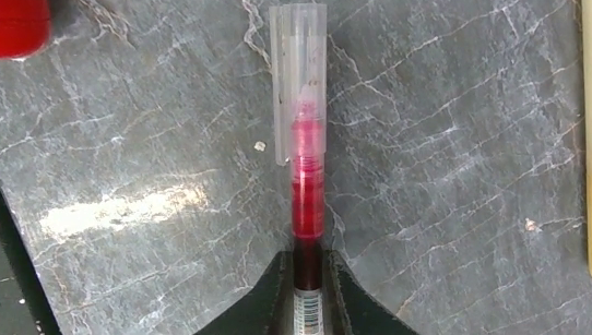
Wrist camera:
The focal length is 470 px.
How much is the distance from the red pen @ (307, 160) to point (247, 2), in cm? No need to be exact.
5 cm
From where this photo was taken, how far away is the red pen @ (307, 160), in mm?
127 mm
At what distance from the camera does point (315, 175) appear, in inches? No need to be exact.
5 in
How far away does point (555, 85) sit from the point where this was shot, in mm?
141 mm
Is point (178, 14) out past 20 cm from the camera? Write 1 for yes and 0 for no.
0
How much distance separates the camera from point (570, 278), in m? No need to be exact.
0.16 m
